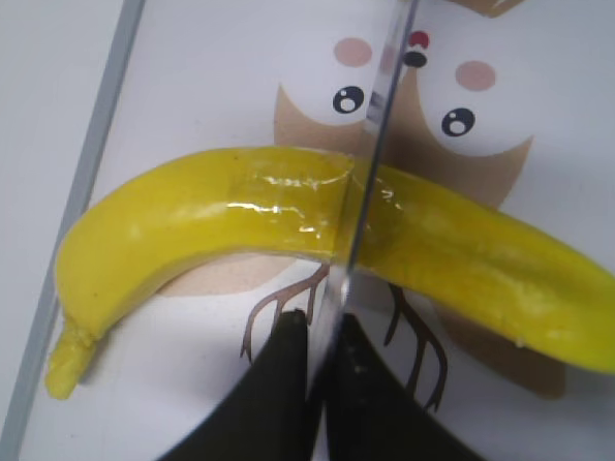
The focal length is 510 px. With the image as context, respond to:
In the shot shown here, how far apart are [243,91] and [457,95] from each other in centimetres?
7.1

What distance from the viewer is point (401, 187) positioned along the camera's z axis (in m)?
0.136

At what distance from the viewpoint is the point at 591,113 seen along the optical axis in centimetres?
16.4

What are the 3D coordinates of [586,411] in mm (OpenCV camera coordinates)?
(89, 58, 165)

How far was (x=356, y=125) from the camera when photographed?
0.168m

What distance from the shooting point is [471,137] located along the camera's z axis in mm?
166

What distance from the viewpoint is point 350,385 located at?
0.087m

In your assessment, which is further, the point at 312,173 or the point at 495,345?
the point at 495,345

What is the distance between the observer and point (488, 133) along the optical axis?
166mm

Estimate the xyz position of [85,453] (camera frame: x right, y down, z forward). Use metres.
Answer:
(-0.076, 0.076, 0.177)

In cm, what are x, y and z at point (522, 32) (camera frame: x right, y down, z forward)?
(7.0, -6.5, 16.5)

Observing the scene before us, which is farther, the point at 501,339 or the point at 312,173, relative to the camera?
the point at 501,339

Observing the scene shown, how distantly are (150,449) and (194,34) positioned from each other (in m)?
0.142

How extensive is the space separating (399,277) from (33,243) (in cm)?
12.8

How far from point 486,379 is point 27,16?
201 millimetres

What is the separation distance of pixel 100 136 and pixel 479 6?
0.442ft

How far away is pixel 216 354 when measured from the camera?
6.80 inches

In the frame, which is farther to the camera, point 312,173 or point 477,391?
point 477,391

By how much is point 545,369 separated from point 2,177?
19.5cm

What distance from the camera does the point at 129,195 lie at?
0.141 m

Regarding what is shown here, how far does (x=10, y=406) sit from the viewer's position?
0.179 meters
